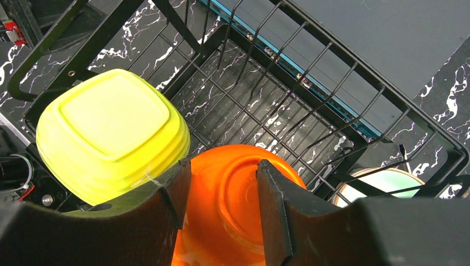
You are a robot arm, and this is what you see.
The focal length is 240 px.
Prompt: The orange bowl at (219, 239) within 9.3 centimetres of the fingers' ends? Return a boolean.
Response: true

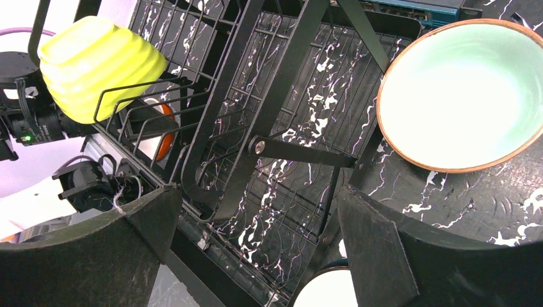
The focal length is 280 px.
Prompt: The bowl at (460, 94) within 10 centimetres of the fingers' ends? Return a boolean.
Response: false

